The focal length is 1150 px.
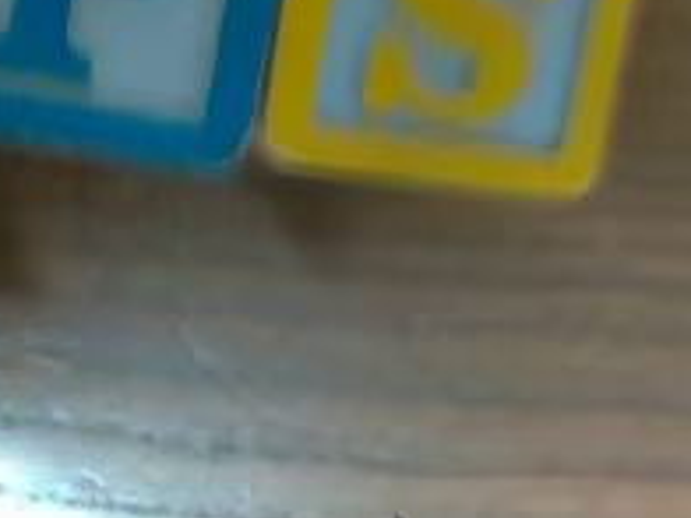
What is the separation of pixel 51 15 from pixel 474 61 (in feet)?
0.115

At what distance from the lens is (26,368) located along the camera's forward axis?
4.93 inches

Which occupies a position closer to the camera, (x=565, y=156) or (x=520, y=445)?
(x=565, y=156)

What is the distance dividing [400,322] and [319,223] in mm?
15

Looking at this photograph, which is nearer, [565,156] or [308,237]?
[565,156]

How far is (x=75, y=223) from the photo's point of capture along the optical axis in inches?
4.84

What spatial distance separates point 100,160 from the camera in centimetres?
12.2

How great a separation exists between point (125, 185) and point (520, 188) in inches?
1.76

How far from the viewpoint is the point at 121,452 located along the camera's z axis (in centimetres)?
13.0

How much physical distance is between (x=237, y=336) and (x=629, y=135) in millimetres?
50

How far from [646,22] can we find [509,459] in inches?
2.07

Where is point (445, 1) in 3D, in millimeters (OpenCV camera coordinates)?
(8, -21, 96)

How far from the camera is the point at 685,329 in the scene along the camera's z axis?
0.466ft

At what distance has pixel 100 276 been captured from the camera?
0.410ft

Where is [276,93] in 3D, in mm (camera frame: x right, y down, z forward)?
(-6, -14, 94)

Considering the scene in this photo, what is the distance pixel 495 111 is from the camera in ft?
0.325

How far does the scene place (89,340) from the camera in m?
0.126

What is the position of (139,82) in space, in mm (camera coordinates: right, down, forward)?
(-17, -14, 91)

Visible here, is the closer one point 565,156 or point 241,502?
point 565,156

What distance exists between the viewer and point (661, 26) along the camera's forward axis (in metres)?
0.133

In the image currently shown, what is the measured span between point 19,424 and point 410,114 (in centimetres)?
6.0
